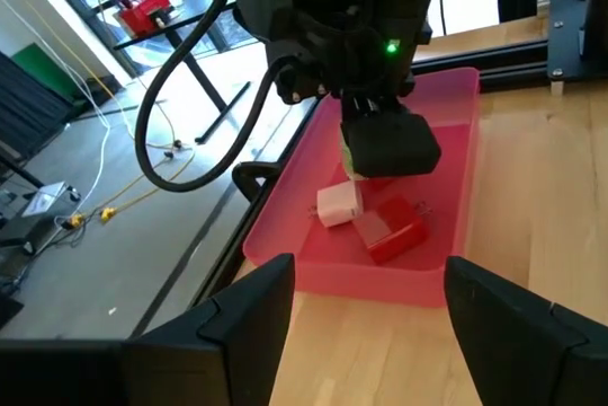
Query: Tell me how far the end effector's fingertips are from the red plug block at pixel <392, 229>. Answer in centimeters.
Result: 22.2
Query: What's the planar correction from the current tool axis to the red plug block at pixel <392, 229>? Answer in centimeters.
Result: right by 4.1 and down by 7.6
